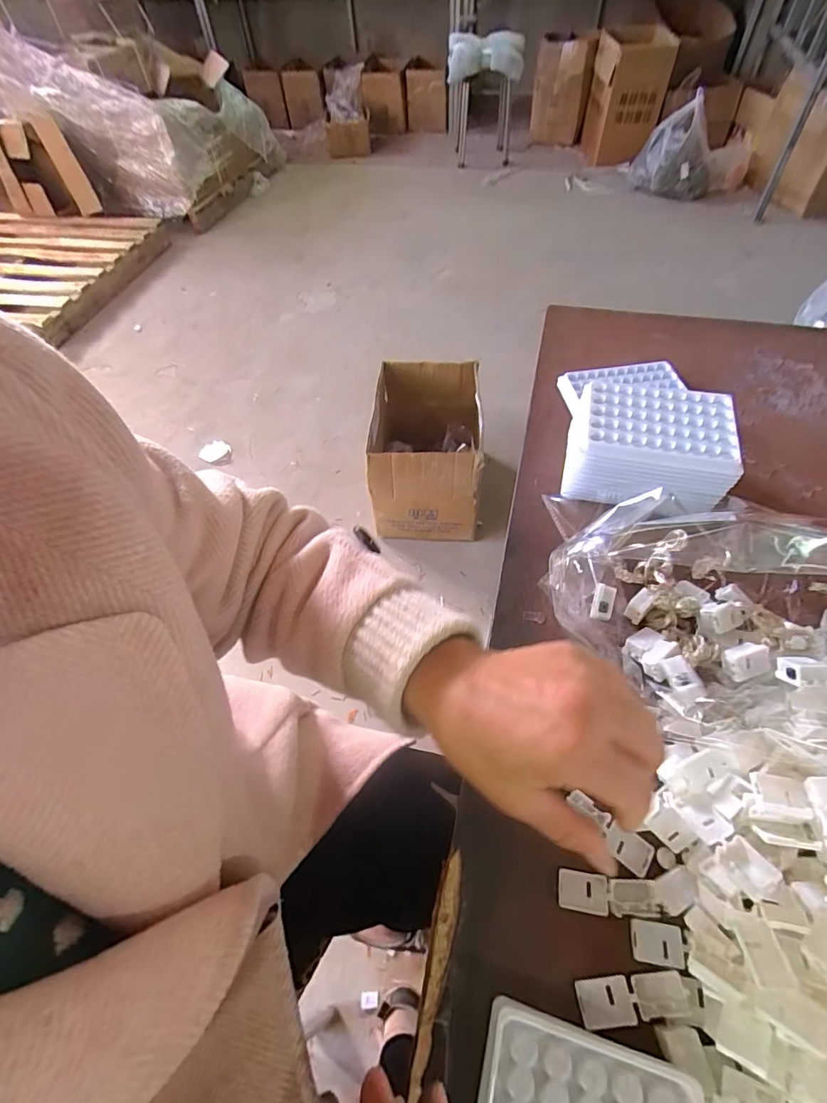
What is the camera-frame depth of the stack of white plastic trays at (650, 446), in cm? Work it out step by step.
Opposite edges: (566, 438), (739, 438)
Real size across the view ≈ 15.8 cm
Size in the image = 739 − 566 = 173 px
Focal length ≈ 470 px
Depth = focal length × real size / size in the image = 470 × 15.8 / 173 = 42.9 cm
